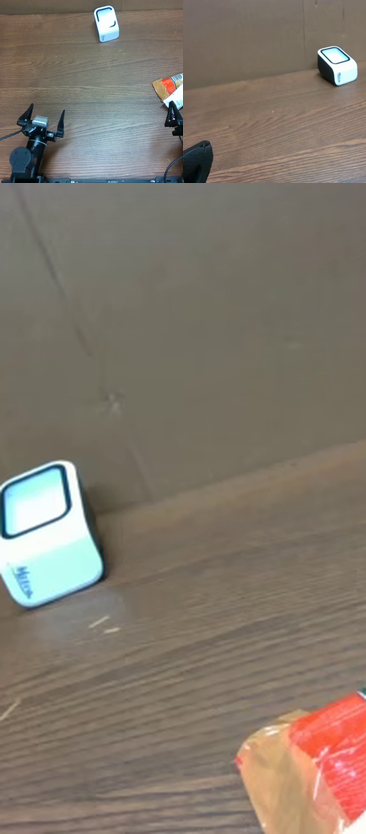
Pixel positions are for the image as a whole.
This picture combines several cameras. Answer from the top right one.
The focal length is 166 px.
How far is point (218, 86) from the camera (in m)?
0.600
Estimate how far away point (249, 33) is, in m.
0.563
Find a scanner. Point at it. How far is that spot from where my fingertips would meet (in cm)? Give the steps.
Where the fingertips would meet: pixel (295, 150), depth ~ 9.5 cm
Scanner: pixel (337, 64), depth ~ 49.8 cm
Ahead = object depth - fingertip depth = 49.8 - 9.5 = 40.3 cm
Right of the fingertips ~ 12.4 cm
Down from the fingertips ~ -11.6 cm
Straight-line distance = sqrt(ahead**2 + right**2 + down**2) = sqrt(40.3**2 + 12.4**2 + (-11.6)**2) = 43.7 cm
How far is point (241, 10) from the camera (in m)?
0.527
